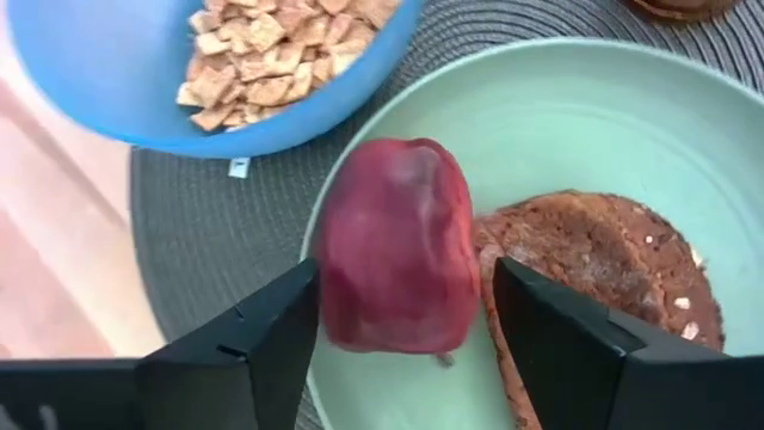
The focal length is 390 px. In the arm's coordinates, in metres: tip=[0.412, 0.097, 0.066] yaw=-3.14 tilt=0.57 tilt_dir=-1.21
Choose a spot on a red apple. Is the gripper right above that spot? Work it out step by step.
Red apple: pixel (394, 258)
Going straight down, the gripper lands at: (419, 282)
Error right in the image: about -0.007 m
Error up in the image: about 0.007 m
Image right, in the arm's axes = (cos(yaw), sin(yaw)) = (cos(-3.14), sin(-3.14)) = (-1.000, -0.002)
Image up, in the arm's axes = (-sin(yaw), cos(yaw)) = (0.002, -1.000)
Move = error right * image right + error up * image up = -0.007 * (-1.000, -0.002) + 0.007 * (0.002, -1.000) = (0.007, -0.007) m
New position = tip + move = (0.412, 0.097) + (0.007, -0.007) = (0.419, 0.090) m
Length of the move = sqrt(0.007^2 + (-0.007)^2) = 0.010 m
Lined up (within 0.02 m)? 0.010 < 0.02, so yes
